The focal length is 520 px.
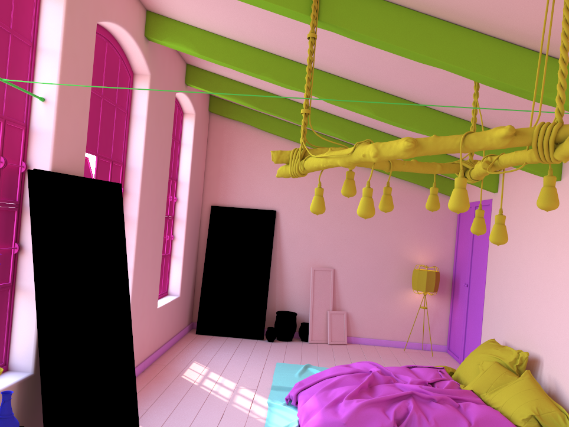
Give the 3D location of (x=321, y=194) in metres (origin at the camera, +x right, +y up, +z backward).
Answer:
(0.24, 0.12, -3.36)

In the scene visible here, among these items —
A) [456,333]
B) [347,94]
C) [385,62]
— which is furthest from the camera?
[456,333]

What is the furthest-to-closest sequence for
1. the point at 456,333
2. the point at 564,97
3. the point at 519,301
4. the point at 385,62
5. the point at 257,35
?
the point at 456,333 > the point at 519,301 > the point at 257,35 > the point at 385,62 > the point at 564,97

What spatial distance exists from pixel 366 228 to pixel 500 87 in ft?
18.7

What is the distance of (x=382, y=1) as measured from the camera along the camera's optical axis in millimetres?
3530

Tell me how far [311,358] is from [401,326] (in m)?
2.05

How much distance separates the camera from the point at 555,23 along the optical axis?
3.07 meters

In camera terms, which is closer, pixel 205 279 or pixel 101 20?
pixel 101 20

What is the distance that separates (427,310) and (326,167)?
243 inches

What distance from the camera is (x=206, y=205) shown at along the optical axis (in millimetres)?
9294

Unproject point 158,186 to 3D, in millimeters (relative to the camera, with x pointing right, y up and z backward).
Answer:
(-1583, 333, -6598)

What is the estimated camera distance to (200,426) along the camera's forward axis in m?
4.90

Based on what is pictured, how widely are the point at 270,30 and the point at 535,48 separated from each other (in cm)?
238

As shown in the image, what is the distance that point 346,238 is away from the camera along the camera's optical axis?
9.16m

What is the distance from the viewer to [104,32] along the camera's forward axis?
5.12 m

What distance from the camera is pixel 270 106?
7.41 meters

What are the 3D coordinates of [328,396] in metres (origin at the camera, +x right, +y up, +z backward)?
(0.44, -1.82, -5.17)

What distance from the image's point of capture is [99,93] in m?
5.13

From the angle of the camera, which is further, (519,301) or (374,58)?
(519,301)

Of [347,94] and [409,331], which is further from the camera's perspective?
[409,331]

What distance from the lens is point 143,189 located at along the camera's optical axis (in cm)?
601

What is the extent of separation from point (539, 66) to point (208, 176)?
7.20 meters

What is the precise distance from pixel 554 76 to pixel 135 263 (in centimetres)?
452
